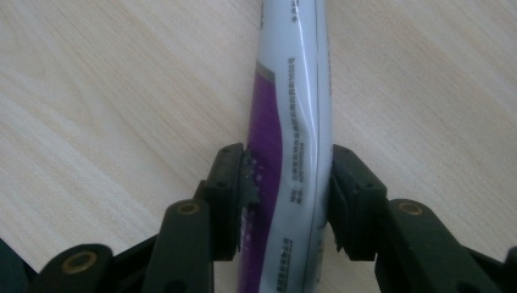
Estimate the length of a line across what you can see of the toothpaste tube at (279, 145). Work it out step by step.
Physical span ≈ 2.6 cm
Endpoints: (249, 144), (330, 149)
Span in the image = √((330 - 249)² + (149 - 144)²) = 81 px
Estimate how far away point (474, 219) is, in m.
0.117
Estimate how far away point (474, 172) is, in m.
0.117
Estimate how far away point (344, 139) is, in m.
0.117
